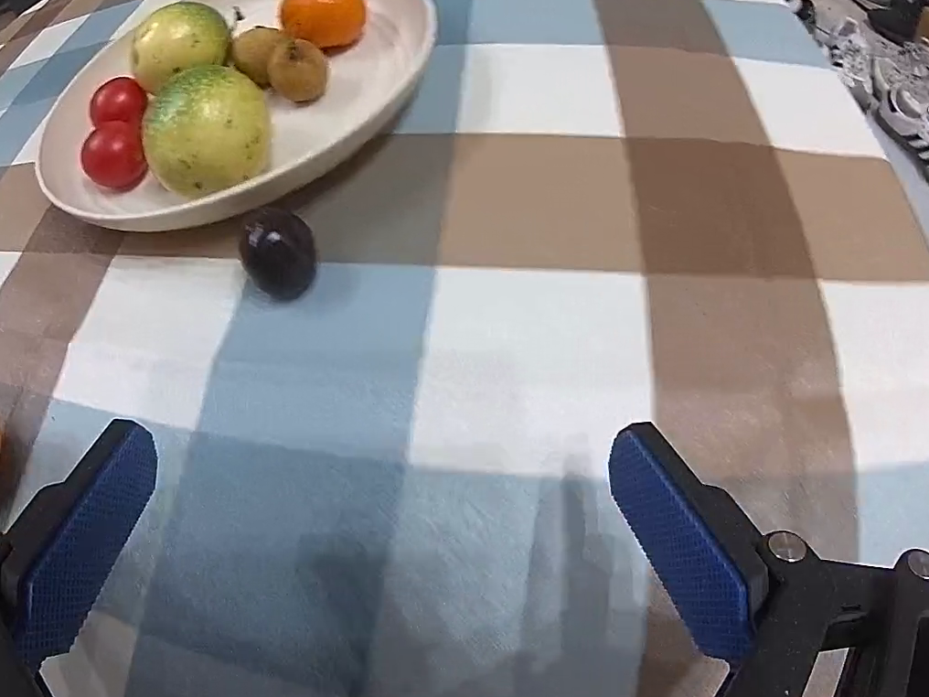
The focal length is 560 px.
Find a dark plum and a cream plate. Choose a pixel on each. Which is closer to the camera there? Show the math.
Dark plum: at (275, 251), depth: about 17.0 cm
Cream plate: at (409, 26), depth: about 24.3 cm
Compare the depths: 17.0 < 24.3
Closer to the camera: dark plum
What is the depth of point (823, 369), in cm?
12.8
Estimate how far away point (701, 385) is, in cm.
13.7
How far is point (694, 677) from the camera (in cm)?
9.3
